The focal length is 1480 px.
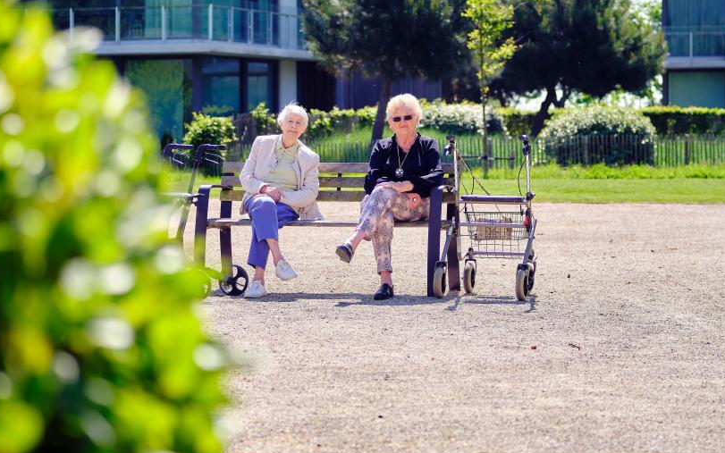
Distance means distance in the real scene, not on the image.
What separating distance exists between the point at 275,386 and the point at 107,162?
5.24 metres

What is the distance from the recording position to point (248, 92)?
39191mm

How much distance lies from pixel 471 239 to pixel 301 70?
3035cm

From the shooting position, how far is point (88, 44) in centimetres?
235

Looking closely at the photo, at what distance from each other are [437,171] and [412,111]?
20.2 inches

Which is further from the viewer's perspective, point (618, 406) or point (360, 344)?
point (360, 344)

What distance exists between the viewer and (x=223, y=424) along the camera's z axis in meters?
2.22

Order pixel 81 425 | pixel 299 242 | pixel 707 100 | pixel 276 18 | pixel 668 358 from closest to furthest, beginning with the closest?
pixel 81 425, pixel 668 358, pixel 299 242, pixel 276 18, pixel 707 100

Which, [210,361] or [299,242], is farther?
[299,242]

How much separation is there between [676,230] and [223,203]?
6.74 metres

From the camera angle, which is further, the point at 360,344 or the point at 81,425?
the point at 360,344

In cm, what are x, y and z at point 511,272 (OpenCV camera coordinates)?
(134, 41, 1330)

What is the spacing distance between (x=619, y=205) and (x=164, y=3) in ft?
59.6

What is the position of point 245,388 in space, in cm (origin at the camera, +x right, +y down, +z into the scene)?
(-57, 79, 730)

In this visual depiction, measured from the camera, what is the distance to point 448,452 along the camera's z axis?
19.1 ft

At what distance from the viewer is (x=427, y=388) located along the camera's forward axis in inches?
286

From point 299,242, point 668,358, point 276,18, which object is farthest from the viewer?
point 276,18

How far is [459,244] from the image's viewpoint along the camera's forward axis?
1206cm

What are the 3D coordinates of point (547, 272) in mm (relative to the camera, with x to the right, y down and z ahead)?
(1621, 406, 12960)

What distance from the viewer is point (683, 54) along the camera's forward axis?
47.7 m

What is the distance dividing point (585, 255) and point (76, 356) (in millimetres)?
12765

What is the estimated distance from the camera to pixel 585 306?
1064cm

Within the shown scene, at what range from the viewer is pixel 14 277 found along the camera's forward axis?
1.81 m
